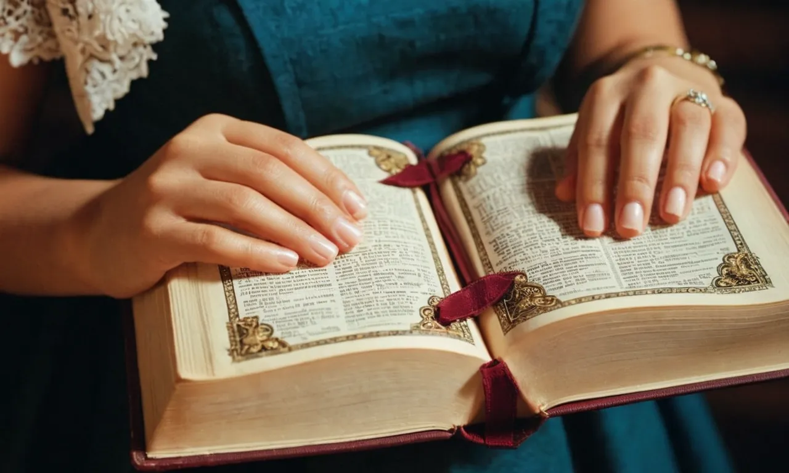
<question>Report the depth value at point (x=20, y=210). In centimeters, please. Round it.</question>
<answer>Roughly 61 cm from the viewpoint.</answer>
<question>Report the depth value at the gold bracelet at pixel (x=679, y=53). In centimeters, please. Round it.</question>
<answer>Roughly 68 cm from the viewpoint.</answer>
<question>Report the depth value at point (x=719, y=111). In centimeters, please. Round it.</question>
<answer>Roughly 63 cm from the viewpoint.</answer>
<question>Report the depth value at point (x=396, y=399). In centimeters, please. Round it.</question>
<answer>Roughly 55 cm from the viewpoint.</answer>
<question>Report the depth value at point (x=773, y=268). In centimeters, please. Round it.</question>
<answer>Roughly 58 cm from the viewpoint.</answer>
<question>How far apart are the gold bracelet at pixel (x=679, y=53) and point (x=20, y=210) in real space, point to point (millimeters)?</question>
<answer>My estimate is 418 mm.</answer>
